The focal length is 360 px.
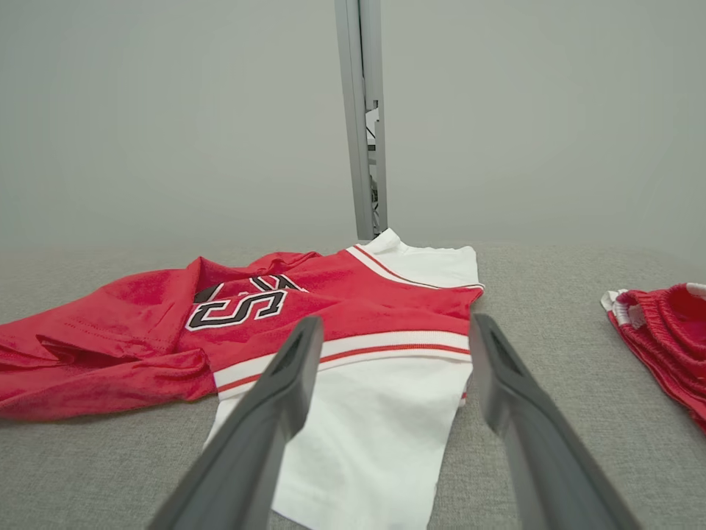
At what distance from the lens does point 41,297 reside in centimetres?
38.0

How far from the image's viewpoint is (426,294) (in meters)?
0.30

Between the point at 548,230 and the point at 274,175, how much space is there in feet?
1.82

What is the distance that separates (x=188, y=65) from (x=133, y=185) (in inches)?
10.77

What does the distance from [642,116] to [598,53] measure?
5.27 inches

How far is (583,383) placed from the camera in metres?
0.22

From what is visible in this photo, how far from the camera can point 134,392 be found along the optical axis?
0.22 m

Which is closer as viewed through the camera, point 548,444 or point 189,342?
point 548,444

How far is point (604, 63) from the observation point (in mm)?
564

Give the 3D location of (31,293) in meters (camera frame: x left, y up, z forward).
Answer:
(0.327, -0.030, 0.393)

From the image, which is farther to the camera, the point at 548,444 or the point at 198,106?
the point at 198,106

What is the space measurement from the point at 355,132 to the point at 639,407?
61.7 centimetres

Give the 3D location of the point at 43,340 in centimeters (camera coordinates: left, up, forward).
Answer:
(20.7, -5.1, 25.5)

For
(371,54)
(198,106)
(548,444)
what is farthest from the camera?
(198,106)

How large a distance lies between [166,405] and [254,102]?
0.59m

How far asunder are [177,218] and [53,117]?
28.0 centimetres

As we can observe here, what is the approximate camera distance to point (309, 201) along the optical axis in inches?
29.86

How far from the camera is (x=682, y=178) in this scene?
2.002ft

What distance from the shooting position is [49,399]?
0.22 metres

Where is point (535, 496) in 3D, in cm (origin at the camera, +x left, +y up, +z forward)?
(-3.2, -4.0, 5.7)

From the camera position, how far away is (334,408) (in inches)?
7.90

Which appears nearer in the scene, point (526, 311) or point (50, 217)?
point (526, 311)

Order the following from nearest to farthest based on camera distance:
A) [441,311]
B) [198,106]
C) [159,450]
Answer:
1. [159,450]
2. [441,311]
3. [198,106]
